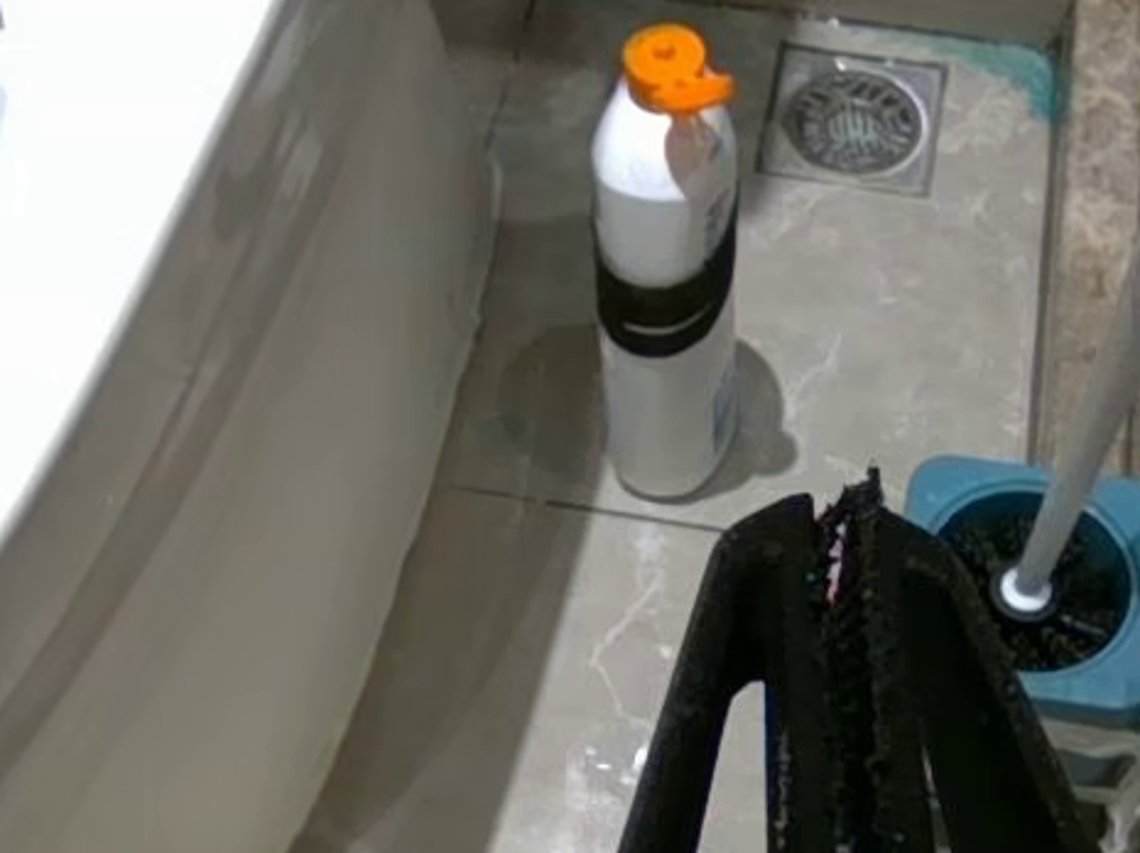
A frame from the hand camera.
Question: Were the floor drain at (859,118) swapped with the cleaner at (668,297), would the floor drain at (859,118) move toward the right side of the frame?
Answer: no

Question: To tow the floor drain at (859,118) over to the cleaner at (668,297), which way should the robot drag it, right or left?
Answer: left

